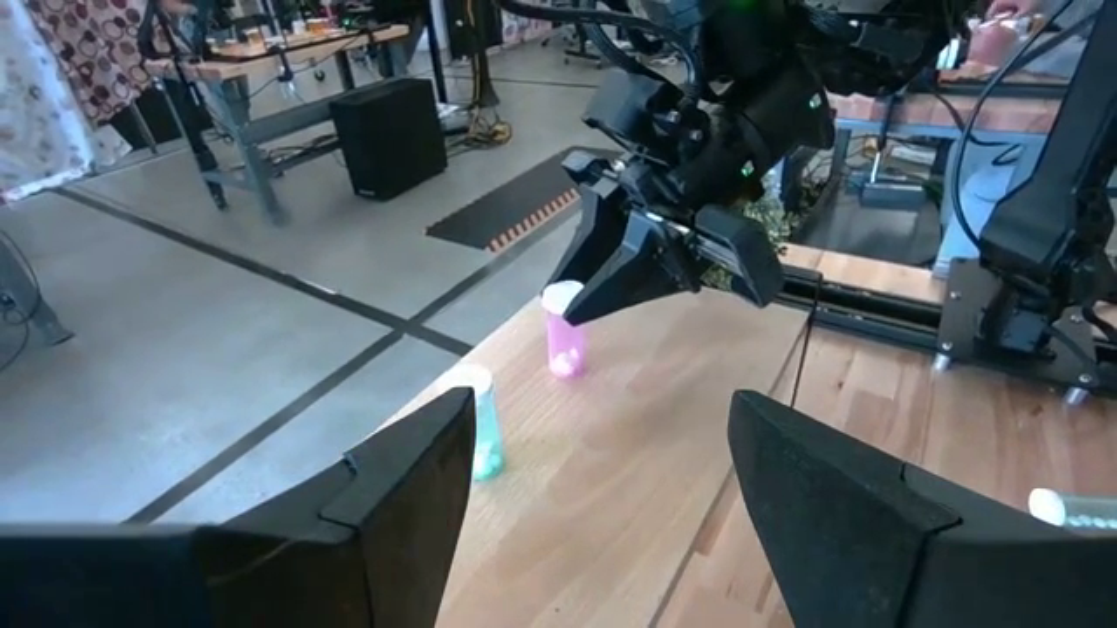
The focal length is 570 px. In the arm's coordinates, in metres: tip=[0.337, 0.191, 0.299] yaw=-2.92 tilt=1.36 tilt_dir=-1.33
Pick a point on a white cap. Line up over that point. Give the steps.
White cap: at (561, 293)
Spot straight below the gripper: below the picture
Gap right in the picture: about -0.021 m
Gap up in the picture: about 0.229 m
Picture right, in the arm's axes = (cos(yaw), sin(yaw)) = (cos(-2.92), sin(-2.92)) = (-0.976, -0.220)
Picture up, in the arm's axes = (-sin(yaw), cos(yaw)) = (0.220, -0.976)
Move = gap right * picture right + gap up * picture up = -0.021 * (-0.976, -0.220) + 0.229 * (0.220, -0.976) = (0.071, -0.219) m
New position = tip + move = (0.337, 0.191) + (0.071, -0.219) = (0.408, -0.028) m
Length of the move = sqrt(0.071^2 + (-0.219)^2) = 0.230 m
Lined up before the move (within 0.02 m)? 0.230 >= 0.02, so no
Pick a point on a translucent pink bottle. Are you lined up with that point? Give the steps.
Translucent pink bottle: at (564, 334)
Spot straight below the gripper: below the picture
Gap right in the picture: about -0.021 m
Gap up in the picture: about 0.218 m
Picture right, in the arm's axes = (cos(yaw), sin(yaw)) = (cos(-2.92), sin(-2.92)) = (-0.976, -0.220)
Picture up, in the arm's axes = (-sin(yaw), cos(yaw)) = (0.220, -0.976)
Move = gap right * picture right + gap up * picture up = -0.021 * (-0.976, -0.220) + 0.218 * (0.220, -0.976) = (0.068, -0.208) m
New position = tip + move = (0.337, 0.191) + (0.068, -0.208) = (0.405, -0.017) m
Length of the move = sqrt(0.068^2 + (-0.208)^2) = 0.219 m
Lined up (within 0.02 m)? 0.219 >= 0.02, so no
